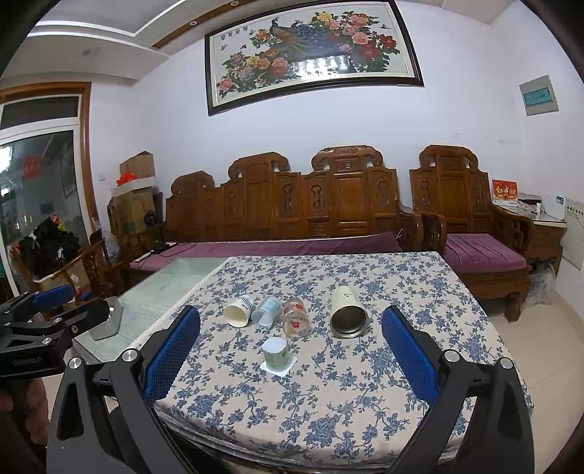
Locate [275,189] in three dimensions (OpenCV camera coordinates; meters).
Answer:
(-0.121, -0.437, 1.690)

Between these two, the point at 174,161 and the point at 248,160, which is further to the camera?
the point at 174,161

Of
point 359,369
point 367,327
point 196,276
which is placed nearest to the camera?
point 359,369

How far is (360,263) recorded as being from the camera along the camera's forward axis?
86.2 cm

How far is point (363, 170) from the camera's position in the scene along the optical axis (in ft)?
4.86

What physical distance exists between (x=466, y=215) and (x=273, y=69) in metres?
1.87

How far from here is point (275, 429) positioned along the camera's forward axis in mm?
281

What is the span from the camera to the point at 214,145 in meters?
1.77

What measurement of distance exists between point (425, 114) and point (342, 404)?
1794mm

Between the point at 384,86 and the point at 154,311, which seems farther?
the point at 384,86

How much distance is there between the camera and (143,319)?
620 millimetres

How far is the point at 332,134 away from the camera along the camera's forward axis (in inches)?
58.80

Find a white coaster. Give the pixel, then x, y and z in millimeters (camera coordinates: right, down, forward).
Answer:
(281, 373), at (-18, 261, 408)

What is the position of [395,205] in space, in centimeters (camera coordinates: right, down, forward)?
(73.7, -28.4, 144.2)

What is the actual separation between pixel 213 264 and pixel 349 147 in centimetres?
121.4

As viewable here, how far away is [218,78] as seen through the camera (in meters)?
1.53

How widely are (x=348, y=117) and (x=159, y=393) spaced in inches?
68.89

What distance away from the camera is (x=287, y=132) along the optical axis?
157.8 centimetres
